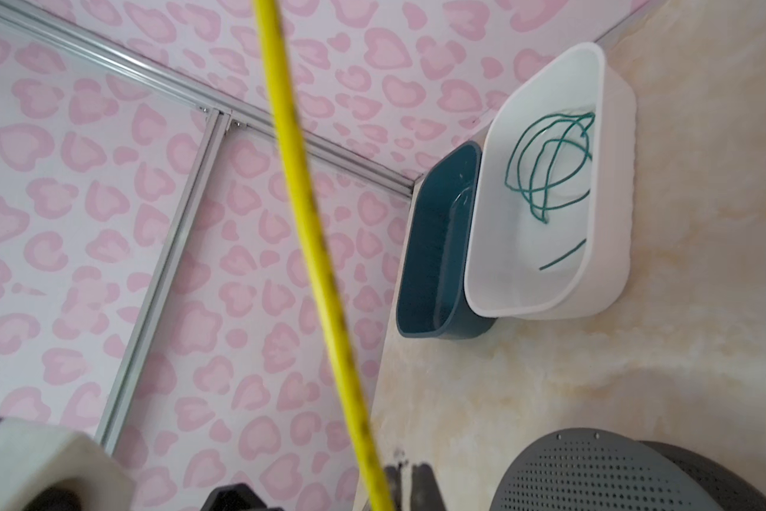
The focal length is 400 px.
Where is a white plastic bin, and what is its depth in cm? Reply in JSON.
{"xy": [569, 290], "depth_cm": 30.1}
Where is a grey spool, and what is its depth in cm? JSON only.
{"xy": [597, 506], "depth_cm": 23.6}
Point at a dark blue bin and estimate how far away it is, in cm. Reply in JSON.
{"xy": [431, 312], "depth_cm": 58.7}
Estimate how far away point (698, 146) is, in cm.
31.2
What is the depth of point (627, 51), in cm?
40.4
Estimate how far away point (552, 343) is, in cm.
38.7
